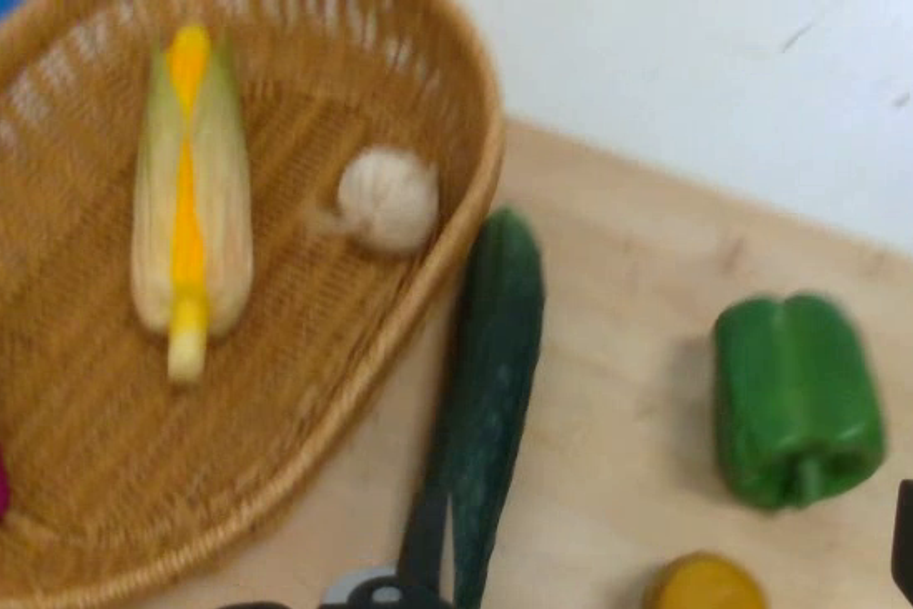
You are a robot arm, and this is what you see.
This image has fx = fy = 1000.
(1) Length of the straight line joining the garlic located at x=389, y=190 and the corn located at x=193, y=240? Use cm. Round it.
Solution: 9 cm.
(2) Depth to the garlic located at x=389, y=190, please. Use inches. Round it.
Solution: 18 in.
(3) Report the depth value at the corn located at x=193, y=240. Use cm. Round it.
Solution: 45 cm.
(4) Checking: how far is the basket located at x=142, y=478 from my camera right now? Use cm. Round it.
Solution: 46 cm.
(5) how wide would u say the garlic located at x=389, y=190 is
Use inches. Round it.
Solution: 2 in.
